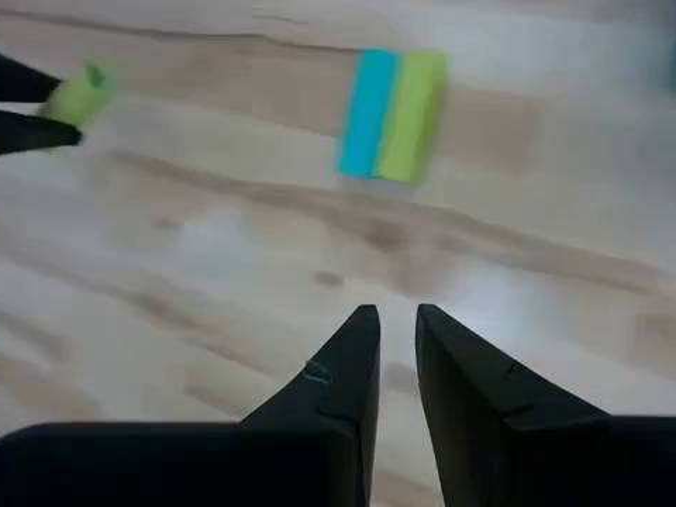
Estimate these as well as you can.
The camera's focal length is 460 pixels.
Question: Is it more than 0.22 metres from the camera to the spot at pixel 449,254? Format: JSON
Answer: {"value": true}

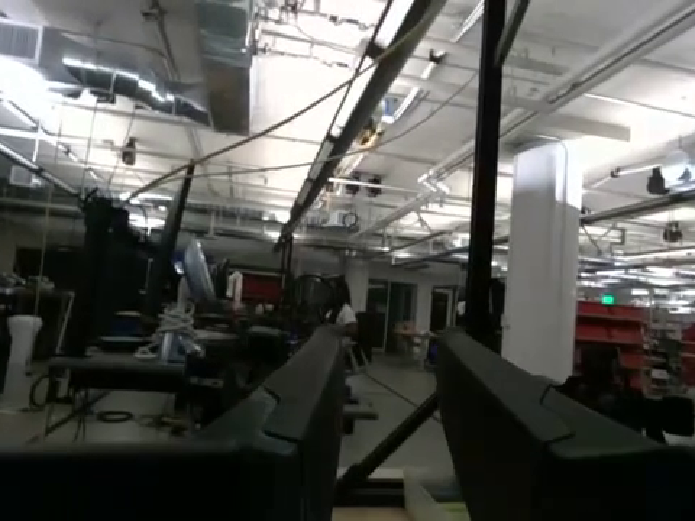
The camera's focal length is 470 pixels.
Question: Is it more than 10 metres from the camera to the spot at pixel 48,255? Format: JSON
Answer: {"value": false}

